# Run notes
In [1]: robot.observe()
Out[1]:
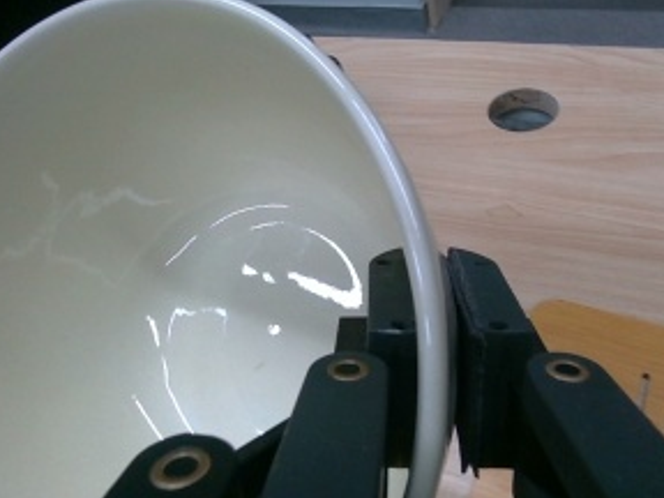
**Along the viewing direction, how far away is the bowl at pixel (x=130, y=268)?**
Close to 0.181 m.

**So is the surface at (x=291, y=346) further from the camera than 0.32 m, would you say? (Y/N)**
N

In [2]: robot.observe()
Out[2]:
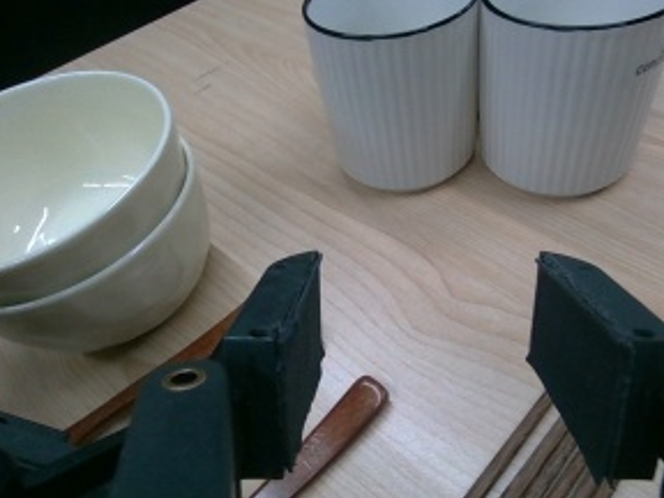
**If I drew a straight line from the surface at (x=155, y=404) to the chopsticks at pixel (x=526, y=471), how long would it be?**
Just about 0.152 m.

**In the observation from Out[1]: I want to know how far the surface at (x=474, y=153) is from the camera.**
Roughly 0.335 m from the viewpoint.

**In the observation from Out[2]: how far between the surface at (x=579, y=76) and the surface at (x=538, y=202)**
Estimated: 0.076 m.

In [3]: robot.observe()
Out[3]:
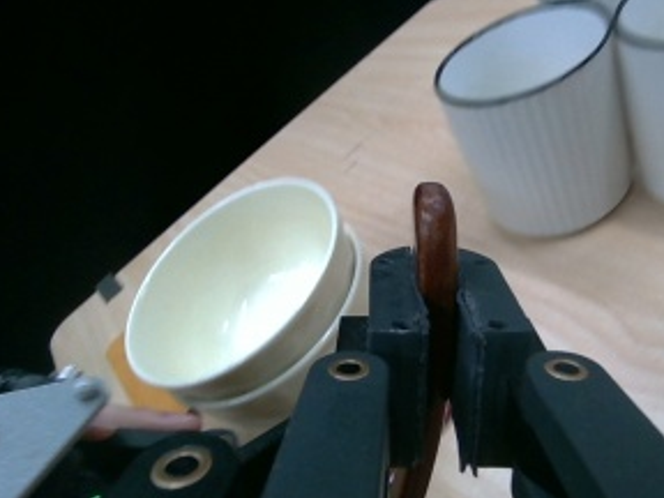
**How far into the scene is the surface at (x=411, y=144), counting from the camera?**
The surface at (x=411, y=144) sits about 0.417 m away.

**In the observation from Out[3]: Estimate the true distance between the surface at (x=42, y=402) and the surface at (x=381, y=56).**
Around 0.536 m.

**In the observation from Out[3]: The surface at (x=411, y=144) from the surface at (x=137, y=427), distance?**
The distance is about 0.306 m.

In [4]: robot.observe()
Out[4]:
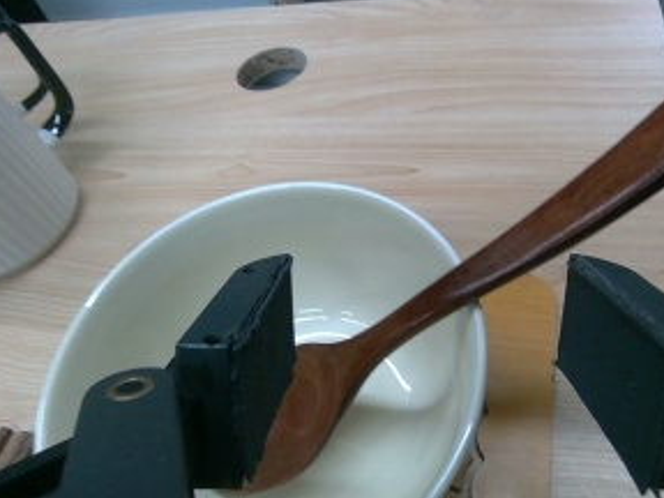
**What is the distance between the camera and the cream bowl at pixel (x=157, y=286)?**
Its depth is about 0.173 m.

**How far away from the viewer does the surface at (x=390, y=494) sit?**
Around 0.167 m.

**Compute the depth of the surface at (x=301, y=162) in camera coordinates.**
About 0.284 m from the camera.

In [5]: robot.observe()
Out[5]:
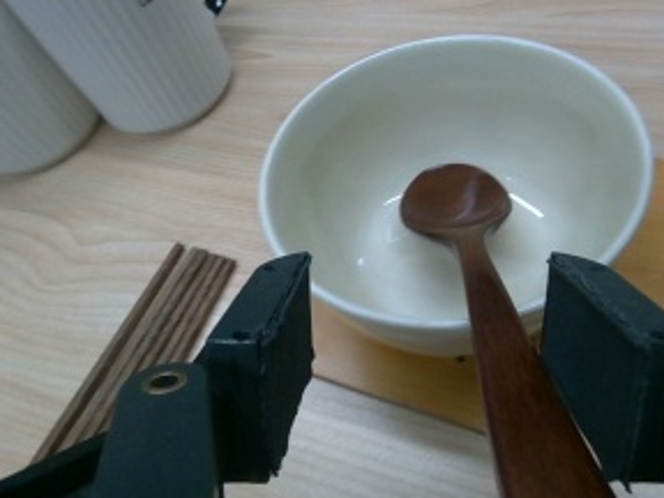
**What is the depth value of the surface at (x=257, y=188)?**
Approximately 0.268 m.

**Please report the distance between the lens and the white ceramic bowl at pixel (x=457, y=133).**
Roughly 0.206 m from the viewpoint.

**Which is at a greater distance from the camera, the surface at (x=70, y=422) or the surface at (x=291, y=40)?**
The surface at (x=291, y=40), it's more distant.

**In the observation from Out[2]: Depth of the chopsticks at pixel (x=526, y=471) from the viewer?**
It's roughly 0.171 m from the lens.

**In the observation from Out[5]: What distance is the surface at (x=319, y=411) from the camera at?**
Roughly 0.191 m.

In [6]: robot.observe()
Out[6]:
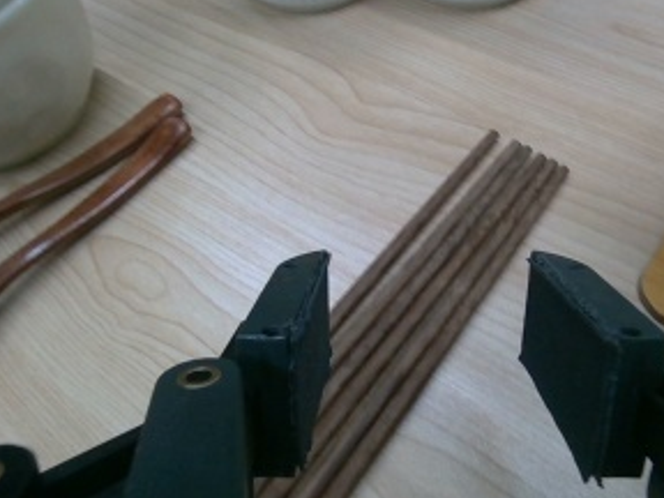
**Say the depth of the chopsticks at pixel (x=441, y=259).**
I'd say 0.172 m.

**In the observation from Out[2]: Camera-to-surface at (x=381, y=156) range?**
About 0.263 m from the camera.

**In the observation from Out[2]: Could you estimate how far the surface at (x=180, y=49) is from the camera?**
0.478 m, roughly.

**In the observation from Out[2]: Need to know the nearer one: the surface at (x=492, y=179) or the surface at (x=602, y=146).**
Should be the surface at (x=602, y=146).

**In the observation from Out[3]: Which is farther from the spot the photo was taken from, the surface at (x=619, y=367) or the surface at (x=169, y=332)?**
My answer is the surface at (x=169, y=332).

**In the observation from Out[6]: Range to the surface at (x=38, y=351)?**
Roughly 0.185 m.

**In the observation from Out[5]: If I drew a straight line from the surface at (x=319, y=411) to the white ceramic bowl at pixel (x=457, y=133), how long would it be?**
It's about 0.126 m.

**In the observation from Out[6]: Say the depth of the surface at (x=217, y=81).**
Roughly 0.252 m from the viewpoint.

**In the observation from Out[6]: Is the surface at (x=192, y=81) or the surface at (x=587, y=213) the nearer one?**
Looks like the surface at (x=587, y=213).

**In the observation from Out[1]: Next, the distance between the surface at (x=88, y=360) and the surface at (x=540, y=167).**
0.270 m or so.

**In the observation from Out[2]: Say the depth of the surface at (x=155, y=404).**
The surface at (x=155, y=404) sits about 0.065 m away.

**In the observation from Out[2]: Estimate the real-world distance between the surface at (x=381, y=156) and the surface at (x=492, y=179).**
It's about 0.068 m.

